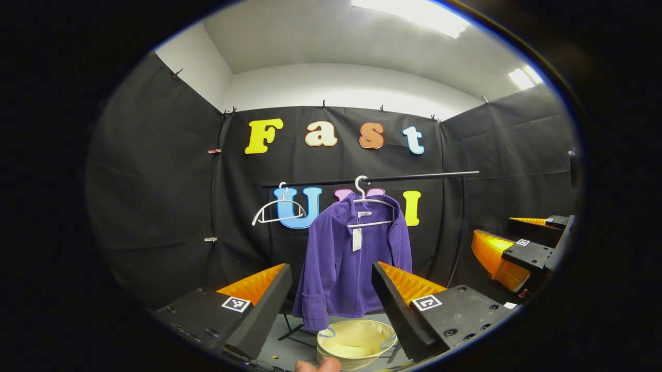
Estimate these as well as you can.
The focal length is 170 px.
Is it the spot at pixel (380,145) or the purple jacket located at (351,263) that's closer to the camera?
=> purple jacket located at (351,263)
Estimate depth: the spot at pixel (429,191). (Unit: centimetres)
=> 100.6
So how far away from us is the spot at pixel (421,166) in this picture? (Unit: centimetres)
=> 107.3
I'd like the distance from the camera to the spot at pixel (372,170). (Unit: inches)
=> 43.2
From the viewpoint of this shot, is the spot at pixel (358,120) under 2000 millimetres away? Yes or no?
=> Yes
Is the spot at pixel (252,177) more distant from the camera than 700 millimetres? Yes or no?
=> Yes
